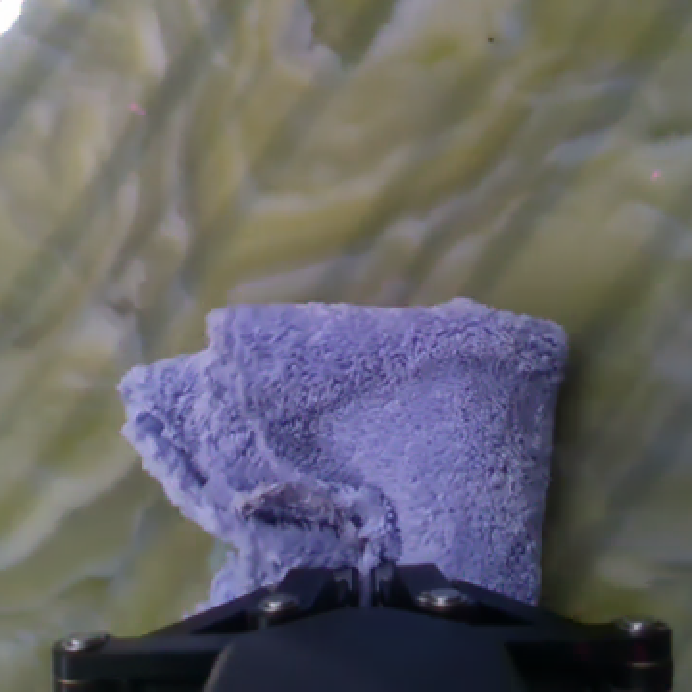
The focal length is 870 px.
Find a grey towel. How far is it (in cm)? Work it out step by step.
Position in the image: (341, 439)
Opposite edges: (141, 452), (549, 450)
Apparent size = √((549 − 141)² + (452 − 450)²) = 408 px
Physical size ≈ 11.2 cm
Distance = focal length × physical size / apparent size = 870 × 11.2 / 408 = 23.9 cm
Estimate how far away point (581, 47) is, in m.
0.283
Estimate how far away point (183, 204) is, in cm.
28.6
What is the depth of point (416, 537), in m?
0.226
